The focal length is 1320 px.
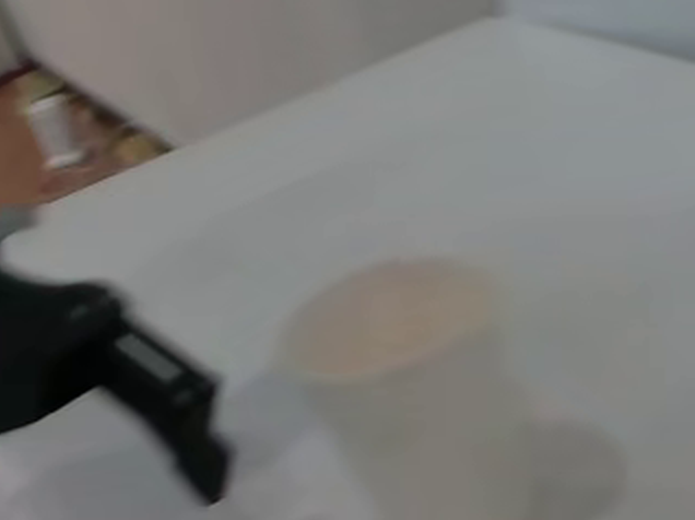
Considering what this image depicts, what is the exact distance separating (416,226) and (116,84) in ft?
6.49

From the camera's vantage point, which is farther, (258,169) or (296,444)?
(258,169)

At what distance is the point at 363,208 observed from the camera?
0.68 metres

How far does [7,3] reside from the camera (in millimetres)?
3043

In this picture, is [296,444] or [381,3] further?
[381,3]

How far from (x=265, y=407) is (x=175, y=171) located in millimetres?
304

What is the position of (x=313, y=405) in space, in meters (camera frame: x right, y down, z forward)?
(-0.010, 0.043, 0.394)

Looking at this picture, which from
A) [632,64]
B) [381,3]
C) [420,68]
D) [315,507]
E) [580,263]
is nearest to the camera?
[315,507]

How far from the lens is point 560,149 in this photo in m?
0.67

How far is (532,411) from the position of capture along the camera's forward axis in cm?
47.3

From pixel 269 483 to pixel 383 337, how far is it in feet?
0.28

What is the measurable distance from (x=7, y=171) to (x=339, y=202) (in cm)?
219.0

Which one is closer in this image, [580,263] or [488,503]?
[488,503]

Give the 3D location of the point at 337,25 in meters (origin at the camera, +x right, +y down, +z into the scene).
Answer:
(-0.010, -0.272, 1.571)

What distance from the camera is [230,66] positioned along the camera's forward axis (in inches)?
77.16

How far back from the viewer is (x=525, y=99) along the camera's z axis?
73.9 cm

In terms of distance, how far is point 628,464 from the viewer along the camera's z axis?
1.406 ft

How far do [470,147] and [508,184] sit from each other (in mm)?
62

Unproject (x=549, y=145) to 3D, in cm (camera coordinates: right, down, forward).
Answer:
(10.3, -5.9, 67.5)

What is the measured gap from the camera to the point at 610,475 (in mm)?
427

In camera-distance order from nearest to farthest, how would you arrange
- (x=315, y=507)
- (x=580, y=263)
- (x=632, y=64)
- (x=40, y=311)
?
(x=40, y=311)
(x=315, y=507)
(x=580, y=263)
(x=632, y=64)

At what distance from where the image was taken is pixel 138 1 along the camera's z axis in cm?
217.8

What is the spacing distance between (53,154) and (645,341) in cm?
237.5
